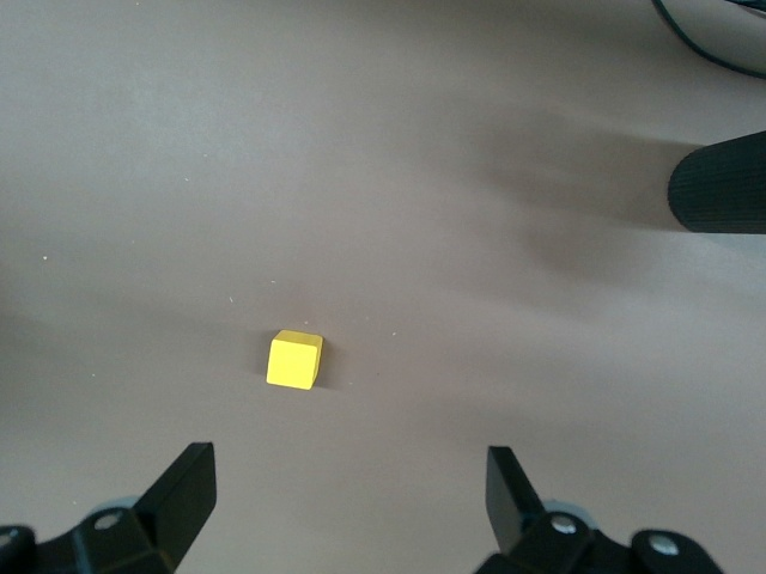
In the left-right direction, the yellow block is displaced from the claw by eighty-two millimetres to the left.
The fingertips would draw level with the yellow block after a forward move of three hundred thirty millimetres.
